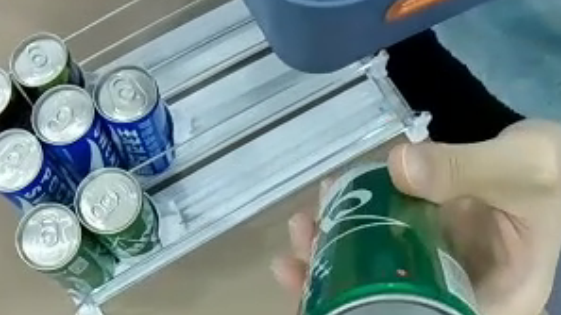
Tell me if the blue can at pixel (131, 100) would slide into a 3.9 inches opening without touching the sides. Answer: yes
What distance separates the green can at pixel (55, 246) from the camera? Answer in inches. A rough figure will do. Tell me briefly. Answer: 19 inches.
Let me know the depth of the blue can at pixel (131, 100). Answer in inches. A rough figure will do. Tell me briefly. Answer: Somewhere near 20 inches.
